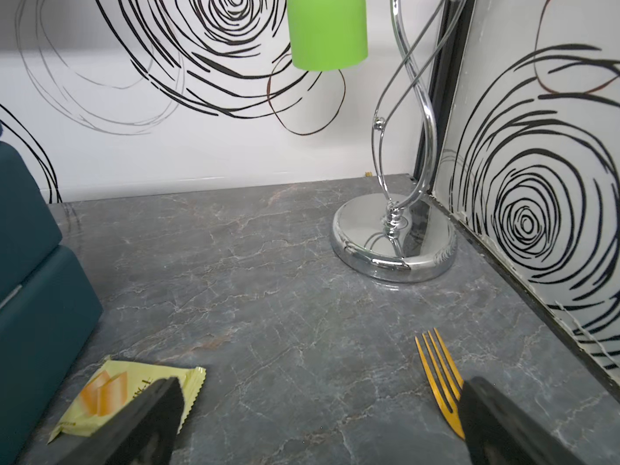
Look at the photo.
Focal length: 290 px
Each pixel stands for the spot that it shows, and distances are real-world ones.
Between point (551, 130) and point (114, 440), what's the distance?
Around 40.7cm.
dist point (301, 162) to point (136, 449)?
Around 46.3cm.
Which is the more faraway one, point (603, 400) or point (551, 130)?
Point (551, 130).
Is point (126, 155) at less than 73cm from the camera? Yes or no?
Yes.
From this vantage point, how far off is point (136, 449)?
Around 7.8cm.
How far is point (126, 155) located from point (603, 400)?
Around 60.7cm.
